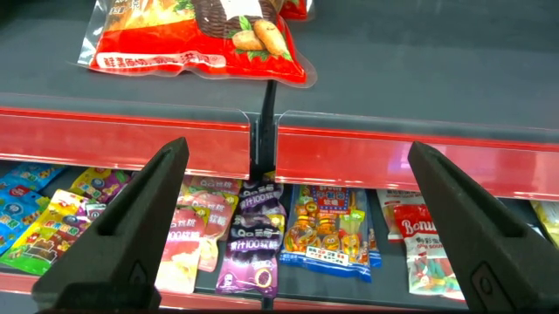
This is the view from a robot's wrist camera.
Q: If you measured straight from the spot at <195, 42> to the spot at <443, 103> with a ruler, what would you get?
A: 203mm
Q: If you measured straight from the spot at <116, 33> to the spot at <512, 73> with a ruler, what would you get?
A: 344mm
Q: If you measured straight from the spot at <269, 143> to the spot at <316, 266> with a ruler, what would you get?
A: 351mm
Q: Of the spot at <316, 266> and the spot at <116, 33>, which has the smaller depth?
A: the spot at <116, 33>
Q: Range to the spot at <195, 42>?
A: 232mm
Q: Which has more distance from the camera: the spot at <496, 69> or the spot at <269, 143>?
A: the spot at <496, 69>
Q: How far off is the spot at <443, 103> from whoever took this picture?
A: 219mm
